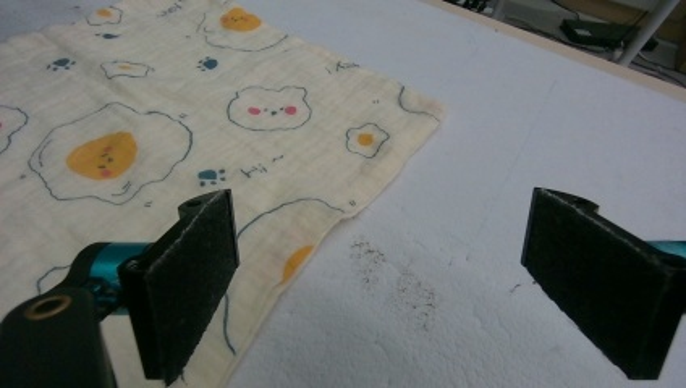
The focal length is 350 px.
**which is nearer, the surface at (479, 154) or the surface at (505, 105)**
surface at (479, 154)

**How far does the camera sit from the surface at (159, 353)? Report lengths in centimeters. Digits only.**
6.4

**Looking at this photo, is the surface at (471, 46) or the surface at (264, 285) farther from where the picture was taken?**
surface at (471, 46)

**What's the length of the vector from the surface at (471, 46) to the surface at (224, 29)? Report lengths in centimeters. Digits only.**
22.0

